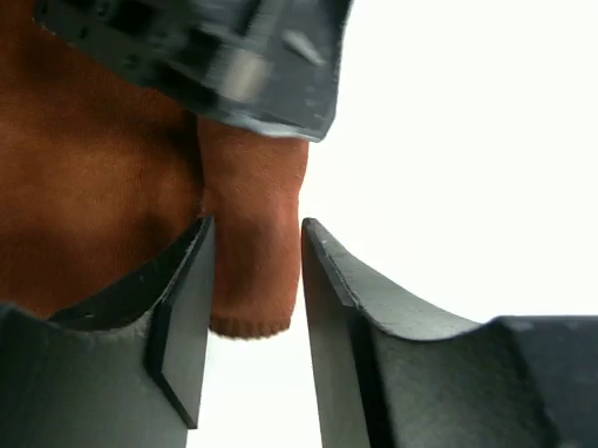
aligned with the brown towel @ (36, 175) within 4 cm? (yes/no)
No.
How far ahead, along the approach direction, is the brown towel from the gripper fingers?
1.3 cm.
